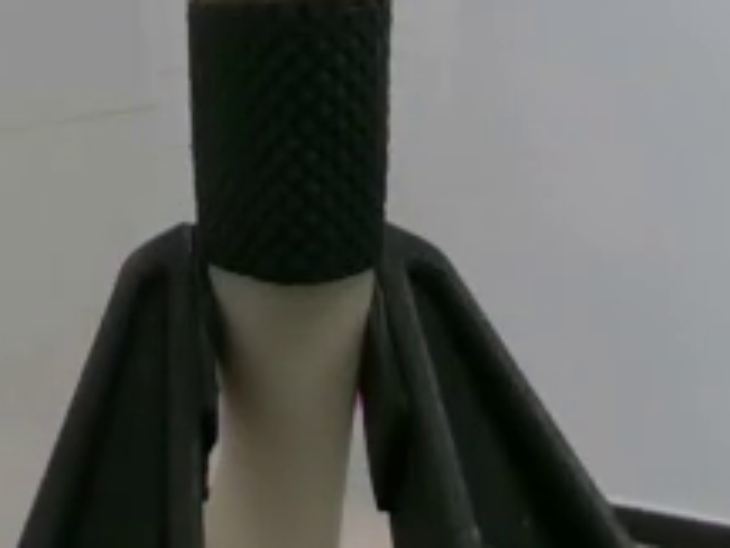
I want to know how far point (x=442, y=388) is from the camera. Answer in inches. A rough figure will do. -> Its depth is about 4 in.
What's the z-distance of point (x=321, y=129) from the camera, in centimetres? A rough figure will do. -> I'd estimate 9 cm.
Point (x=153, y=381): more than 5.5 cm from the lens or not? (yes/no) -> yes
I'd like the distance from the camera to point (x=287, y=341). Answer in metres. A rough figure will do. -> It's about 0.10 m away.
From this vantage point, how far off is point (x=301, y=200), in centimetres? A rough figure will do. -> It's about 9 cm away.
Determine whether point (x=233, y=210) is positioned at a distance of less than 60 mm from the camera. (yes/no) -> no
